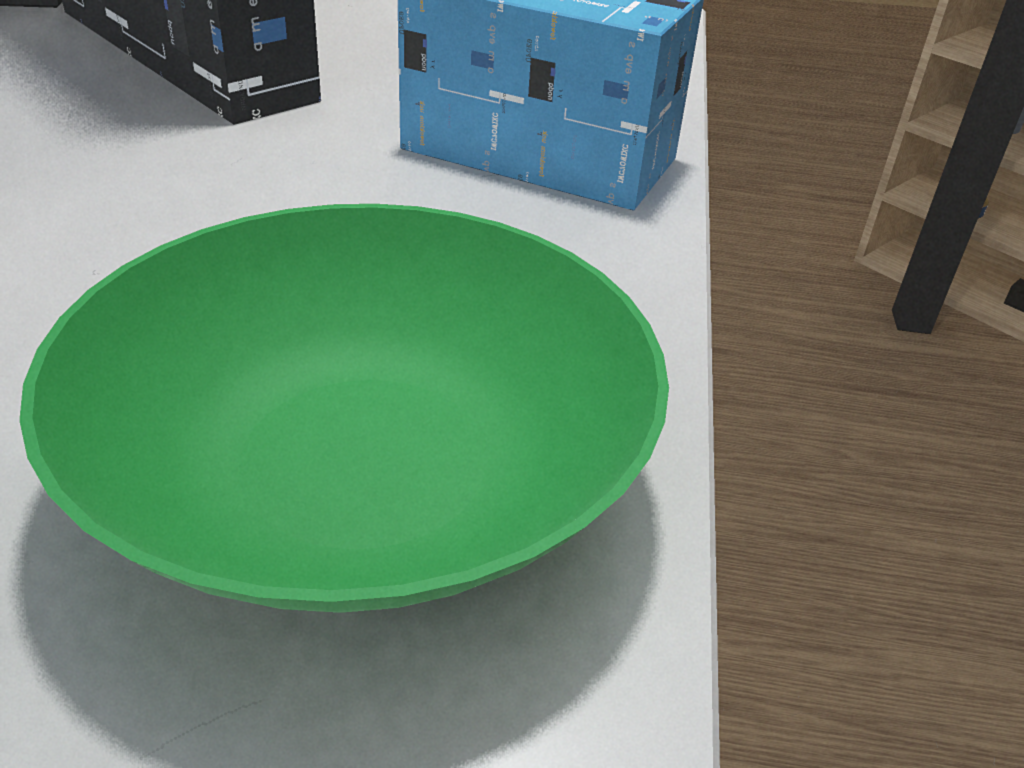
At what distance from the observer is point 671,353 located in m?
0.346

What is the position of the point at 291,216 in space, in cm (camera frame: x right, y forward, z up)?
(-7.5, 32.3, 5.7)

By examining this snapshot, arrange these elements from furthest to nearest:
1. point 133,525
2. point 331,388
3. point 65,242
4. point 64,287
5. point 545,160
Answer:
point 545,160 → point 65,242 → point 64,287 → point 331,388 → point 133,525

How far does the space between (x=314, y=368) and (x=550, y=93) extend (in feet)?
0.578

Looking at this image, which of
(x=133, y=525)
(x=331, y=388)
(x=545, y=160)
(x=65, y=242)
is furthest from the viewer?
(x=545, y=160)

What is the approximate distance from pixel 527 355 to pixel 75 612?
153 millimetres

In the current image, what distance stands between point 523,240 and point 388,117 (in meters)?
0.210

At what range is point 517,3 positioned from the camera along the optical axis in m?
0.400

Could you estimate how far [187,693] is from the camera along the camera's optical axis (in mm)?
227

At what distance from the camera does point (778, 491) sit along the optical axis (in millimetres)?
1518

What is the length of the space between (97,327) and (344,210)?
92 mm

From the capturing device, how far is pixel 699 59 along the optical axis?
0.591 m

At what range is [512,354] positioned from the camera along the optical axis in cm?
31.6

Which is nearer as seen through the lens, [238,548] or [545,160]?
[238,548]

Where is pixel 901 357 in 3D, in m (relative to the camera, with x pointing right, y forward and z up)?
(0.753, 1.827, 0.051)

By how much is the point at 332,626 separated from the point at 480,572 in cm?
6.0

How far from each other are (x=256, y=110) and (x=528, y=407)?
0.268 m

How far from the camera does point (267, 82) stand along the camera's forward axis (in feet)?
1.568

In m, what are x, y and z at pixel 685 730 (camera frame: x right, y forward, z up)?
(0.042, 0.227, -0.083)

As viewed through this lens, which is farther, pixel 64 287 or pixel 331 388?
pixel 64 287

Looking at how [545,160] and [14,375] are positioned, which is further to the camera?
[545,160]

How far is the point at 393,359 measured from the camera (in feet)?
1.068

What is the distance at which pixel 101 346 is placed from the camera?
277mm
